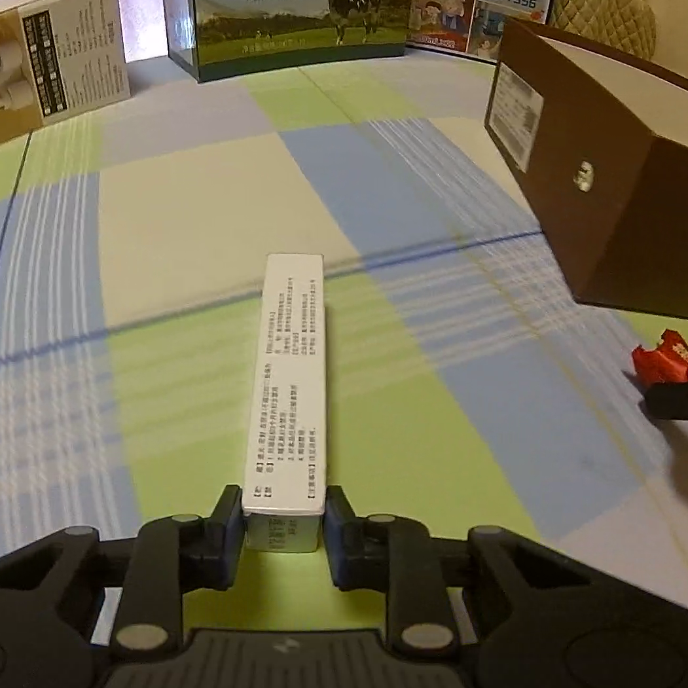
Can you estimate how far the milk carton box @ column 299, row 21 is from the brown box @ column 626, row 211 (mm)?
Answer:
About 405 mm apart.
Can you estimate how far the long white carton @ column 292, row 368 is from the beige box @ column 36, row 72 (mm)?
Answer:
About 398 mm apart.
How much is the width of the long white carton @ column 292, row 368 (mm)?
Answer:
I'd put it at 25 mm.
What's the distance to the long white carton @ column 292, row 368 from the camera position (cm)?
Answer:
Looks like 17.4 cm.
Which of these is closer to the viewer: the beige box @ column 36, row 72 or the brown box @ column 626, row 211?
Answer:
The brown box is closest.
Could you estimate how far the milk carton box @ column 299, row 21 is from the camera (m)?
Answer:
Somewhere near 0.423 m.
